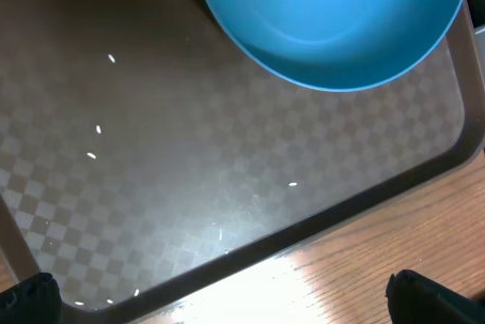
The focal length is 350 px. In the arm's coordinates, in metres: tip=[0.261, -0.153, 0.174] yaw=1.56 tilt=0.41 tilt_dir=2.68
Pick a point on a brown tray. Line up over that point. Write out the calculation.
Brown tray: at (156, 165)
Spot straight below the gripper: (177, 189)
Gap right in the picture ≈ -0.016 m
Gap up in the picture ≈ 0.020 m
Picture right, in the arm's axes = (cos(yaw), sin(yaw)) = (cos(1.56), sin(1.56)) = (0.011, 1.000)
Picture up, in the arm's axes = (-sin(yaw), cos(yaw)) = (-1.000, 0.011)
Move = gap right × picture right + gap up × picture up = -0.016 × (0.011, 1.000) + 0.020 × (-1.000, 0.011) = (-0.020, -0.016) m
Target = tip + move = (0.261, -0.153) + (-0.020, -0.016) = (0.241, -0.169) m
Length of the move = √((-0.020)² + (-0.016)²) = 0.026 m
Lined up before moving (within 0.02 m)? 0.026 ≥ 0.02, so no
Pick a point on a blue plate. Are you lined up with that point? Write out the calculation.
Blue plate: at (339, 31)
Spot straight below the gripper: (177, 189)
Gap right in the picture ≈ 0.130 m
Gap up in the picture ≈ 0.127 m
Picture right, in the arm's axes = (cos(yaw), sin(yaw)) = (cos(1.56), sin(1.56)) = (0.011, 1.000)
Picture up, in the arm's axes = (-sin(yaw), cos(yaw)) = (-1.000, 0.011)
Move = gap right × picture right + gap up × picture up = 0.130 × (0.011, 1.000) + 0.127 × (-1.000, 0.011) = (-0.126, 0.131) m
Target = tip + move = (0.261, -0.153) + (-0.126, 0.131) = (0.135, -0.022) m
Length of the move = √((-0.126)² + 0.131²) = 0.182 m
Lined up (within 0.02 m)? 0.182 ≥ 0.02, so no
